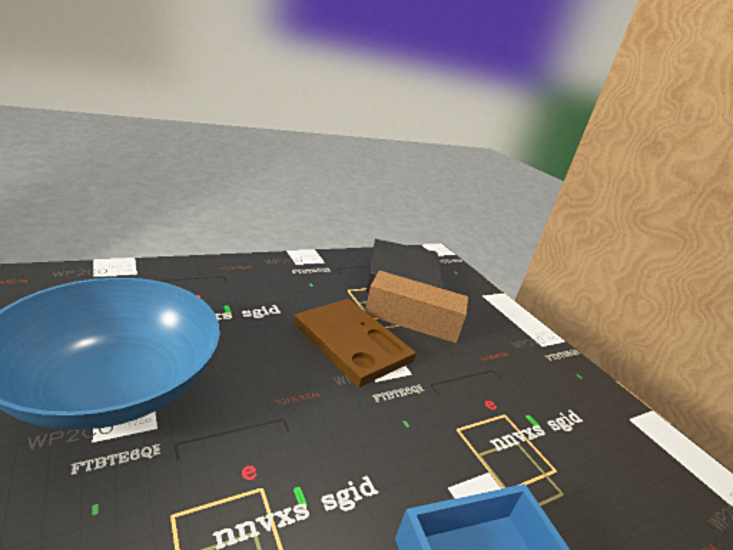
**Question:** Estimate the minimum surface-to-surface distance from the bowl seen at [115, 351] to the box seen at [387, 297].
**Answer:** 7in.

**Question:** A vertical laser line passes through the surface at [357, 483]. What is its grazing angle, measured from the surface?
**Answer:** 90°.

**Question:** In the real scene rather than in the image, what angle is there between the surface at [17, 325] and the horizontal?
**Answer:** 64°.

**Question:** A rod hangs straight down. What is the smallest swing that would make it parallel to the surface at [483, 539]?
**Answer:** 90°.

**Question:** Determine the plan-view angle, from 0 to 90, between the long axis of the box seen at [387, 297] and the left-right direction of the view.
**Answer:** 15°.

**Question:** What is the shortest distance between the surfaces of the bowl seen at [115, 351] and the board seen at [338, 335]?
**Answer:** 4in.

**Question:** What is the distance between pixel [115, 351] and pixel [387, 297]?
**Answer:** 10in.

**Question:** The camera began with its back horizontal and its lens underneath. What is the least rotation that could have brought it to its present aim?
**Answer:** 62°.

